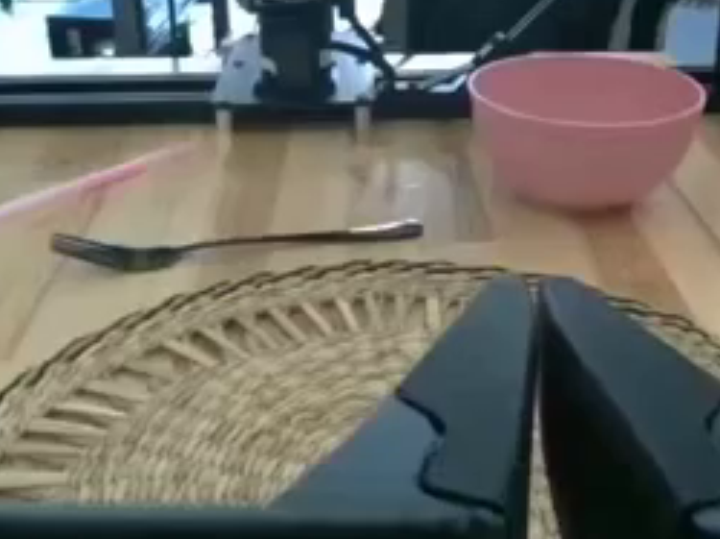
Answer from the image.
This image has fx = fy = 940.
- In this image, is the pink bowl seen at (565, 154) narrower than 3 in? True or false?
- false
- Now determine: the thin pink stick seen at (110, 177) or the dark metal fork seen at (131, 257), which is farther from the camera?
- the thin pink stick
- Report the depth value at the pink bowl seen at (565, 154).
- roughly 22.0 in
